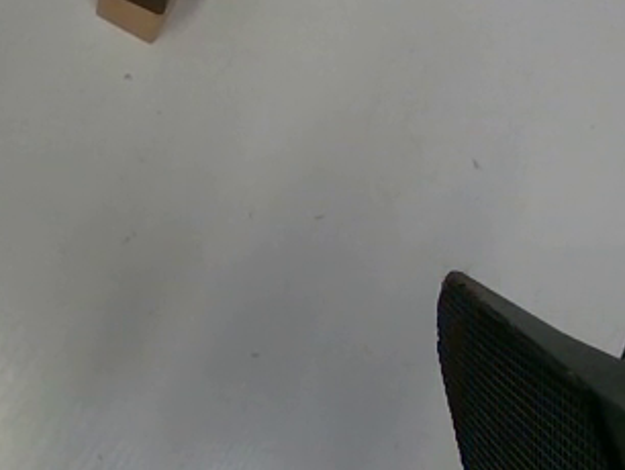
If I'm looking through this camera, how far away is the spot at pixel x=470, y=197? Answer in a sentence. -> Relative to the camera, the spot at pixel x=470, y=197 sits at a depth of 41.0 cm.
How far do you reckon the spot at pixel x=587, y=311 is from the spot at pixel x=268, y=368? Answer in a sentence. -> The direct distance between the spot at pixel x=587, y=311 and the spot at pixel x=268, y=368 works out to 16.7 cm.
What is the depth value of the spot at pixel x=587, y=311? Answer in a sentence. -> The spot at pixel x=587, y=311 appears at a camera distance of 41.7 cm.
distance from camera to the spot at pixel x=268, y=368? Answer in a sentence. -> From where the picture was taken, the spot at pixel x=268, y=368 is about 36.6 cm away.
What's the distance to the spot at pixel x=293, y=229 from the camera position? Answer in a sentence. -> Along the camera's viewing axis, the spot at pixel x=293, y=229 is 38.0 cm out.
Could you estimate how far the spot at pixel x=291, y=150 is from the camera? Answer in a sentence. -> Along the camera's viewing axis, the spot at pixel x=291, y=150 is 38.7 cm out.
